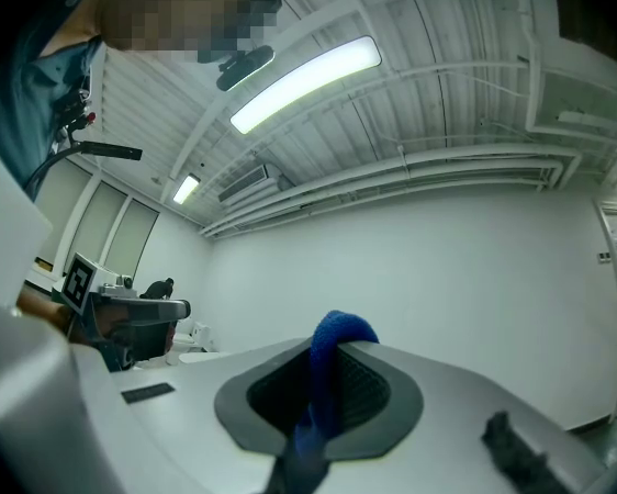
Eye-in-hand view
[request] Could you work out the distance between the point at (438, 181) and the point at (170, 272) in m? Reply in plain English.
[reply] Going straight from the point at (438, 181) to the point at (170, 272) covers 4.74 m.
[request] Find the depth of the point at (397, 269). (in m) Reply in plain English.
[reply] The distance from the camera to the point at (397, 269) comes out to 1.33 m.
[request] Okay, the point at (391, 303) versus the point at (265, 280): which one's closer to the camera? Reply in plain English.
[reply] Between the point at (391, 303) and the point at (265, 280), the one that comes first in depth is the point at (391, 303).
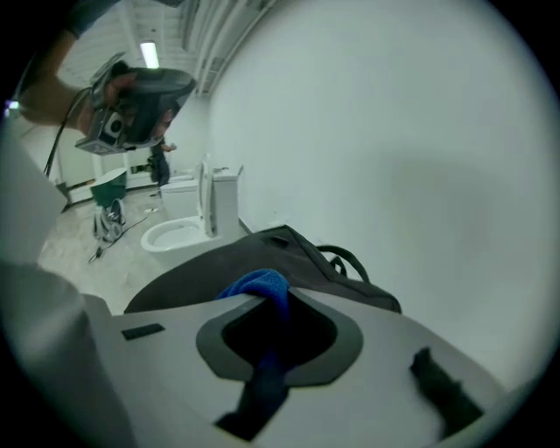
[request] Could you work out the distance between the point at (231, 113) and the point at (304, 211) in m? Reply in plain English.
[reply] Going straight from the point at (231, 113) to the point at (304, 211) covers 1.79 m.
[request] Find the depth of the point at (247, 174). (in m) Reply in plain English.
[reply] The distance from the camera to the point at (247, 174) comes out to 1.26 m.
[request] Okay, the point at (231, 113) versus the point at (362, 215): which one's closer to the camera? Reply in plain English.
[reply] Between the point at (231, 113) and the point at (362, 215), the one that comes first in depth is the point at (362, 215).
